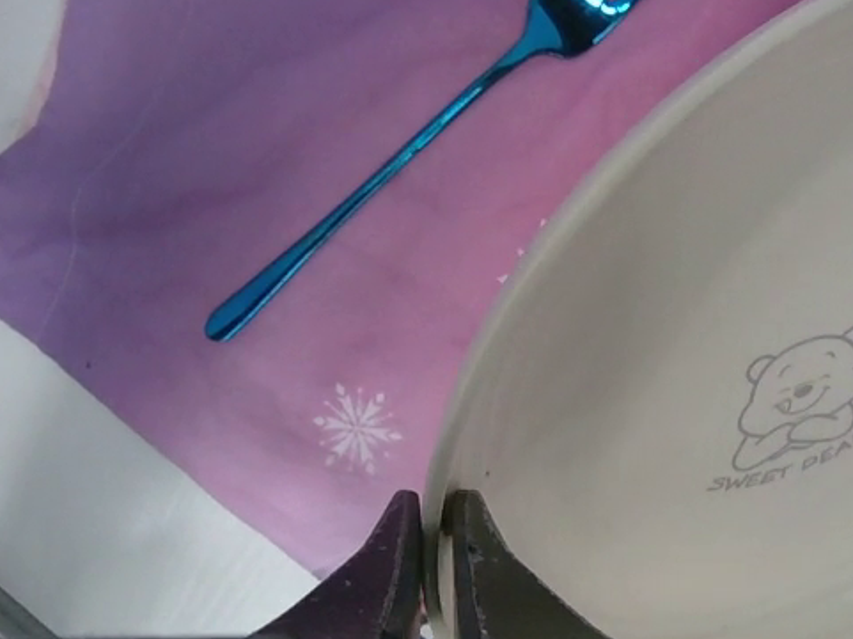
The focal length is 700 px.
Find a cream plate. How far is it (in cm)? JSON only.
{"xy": [712, 357], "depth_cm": 16.2}
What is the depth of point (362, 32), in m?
0.216
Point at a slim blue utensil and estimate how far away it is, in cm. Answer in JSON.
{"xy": [573, 11], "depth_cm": 19.6}
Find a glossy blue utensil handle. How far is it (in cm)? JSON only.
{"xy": [238, 309], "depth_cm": 26.0}
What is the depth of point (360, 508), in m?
0.261
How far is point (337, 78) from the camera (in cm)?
22.2
